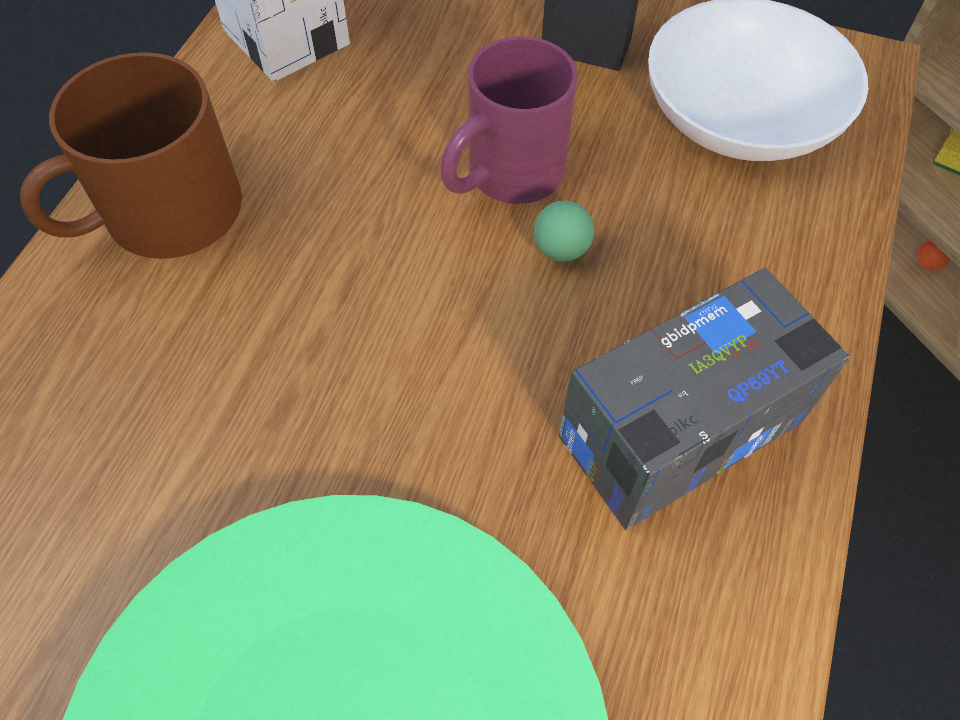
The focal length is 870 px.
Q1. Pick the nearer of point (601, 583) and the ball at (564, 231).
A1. Point (601, 583)

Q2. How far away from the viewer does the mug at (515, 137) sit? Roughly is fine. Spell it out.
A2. Five hundred thirty-six millimetres

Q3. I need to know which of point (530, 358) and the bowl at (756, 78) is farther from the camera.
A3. The bowl at (756, 78)

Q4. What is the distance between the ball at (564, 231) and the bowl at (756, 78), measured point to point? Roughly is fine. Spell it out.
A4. Two hundred thirty millimetres

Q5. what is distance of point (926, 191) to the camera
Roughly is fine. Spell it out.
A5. One thousand four hundred seventy-five millimetres

